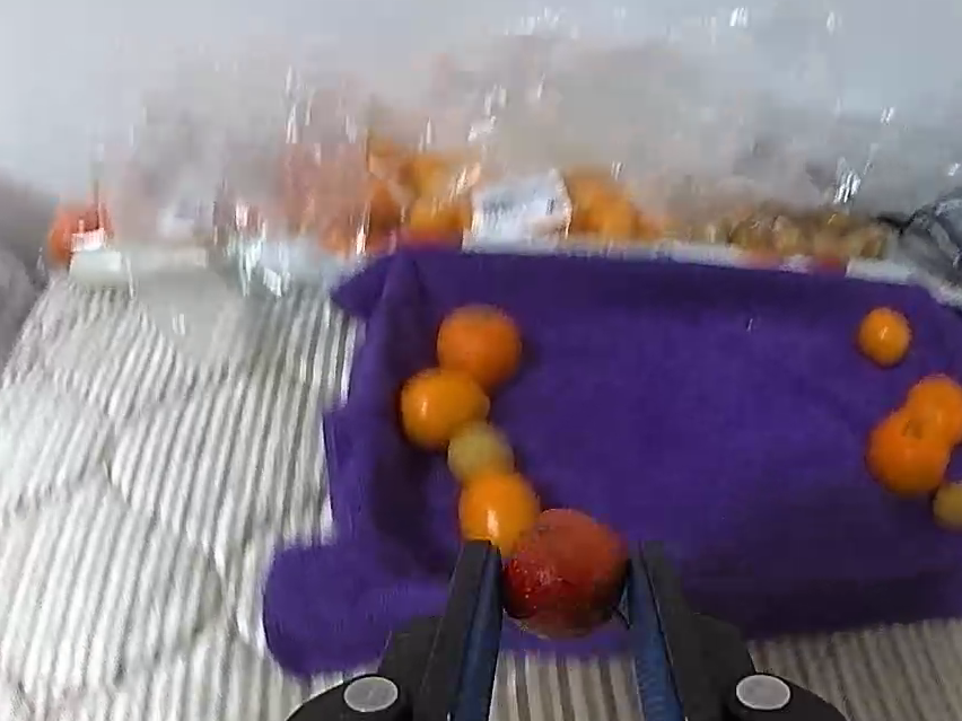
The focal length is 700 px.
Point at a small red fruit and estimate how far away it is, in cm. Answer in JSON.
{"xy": [563, 577], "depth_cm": 11.0}
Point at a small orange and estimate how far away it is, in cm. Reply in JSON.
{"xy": [438, 403], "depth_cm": 29.0}
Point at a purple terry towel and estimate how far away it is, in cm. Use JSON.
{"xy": [701, 409], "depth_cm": 34.1}
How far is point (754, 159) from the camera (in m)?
0.435
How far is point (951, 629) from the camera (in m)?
0.265
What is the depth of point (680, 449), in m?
0.322
